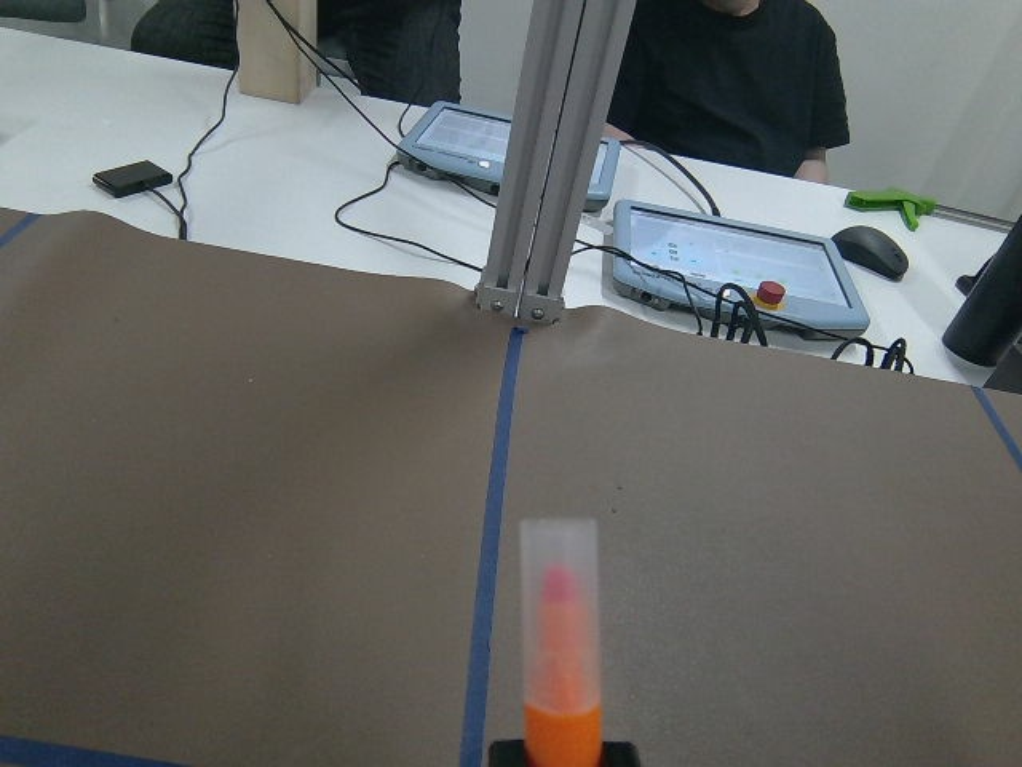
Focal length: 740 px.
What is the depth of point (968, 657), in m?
0.42
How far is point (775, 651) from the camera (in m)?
0.40
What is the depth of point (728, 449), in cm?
52.0
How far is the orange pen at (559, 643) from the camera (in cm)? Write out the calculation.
Physical size: about 1.6 cm
Edges: (524, 644), (598, 642)
Size in pixels = sqrt((598 - 524)^2 + (644 - 642)^2) = 74 px
Distance = focal length * physical size / size in pixels = 740 * 1.6 / 74 = 16.0 cm
